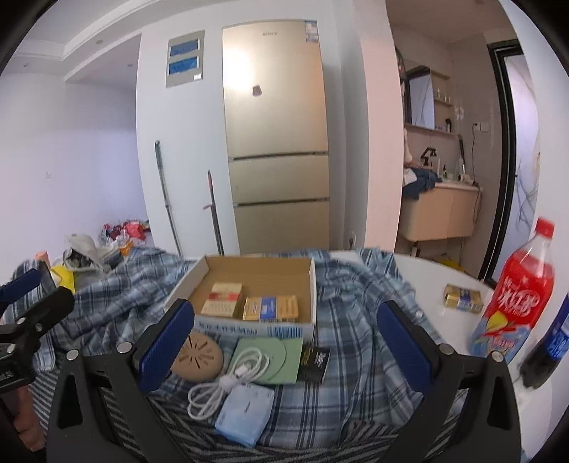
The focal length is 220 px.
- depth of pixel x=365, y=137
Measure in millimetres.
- I'd estimate 1130 mm.
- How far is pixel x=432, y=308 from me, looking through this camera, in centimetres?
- Around 31.9 cm.
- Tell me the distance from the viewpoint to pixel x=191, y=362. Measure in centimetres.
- About 22.2 cm.
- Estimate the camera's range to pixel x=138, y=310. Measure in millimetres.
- I'd estimate 332 mm.
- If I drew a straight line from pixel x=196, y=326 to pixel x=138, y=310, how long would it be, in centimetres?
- About 14.2 cm.
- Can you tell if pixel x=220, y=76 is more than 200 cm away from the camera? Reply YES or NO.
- NO
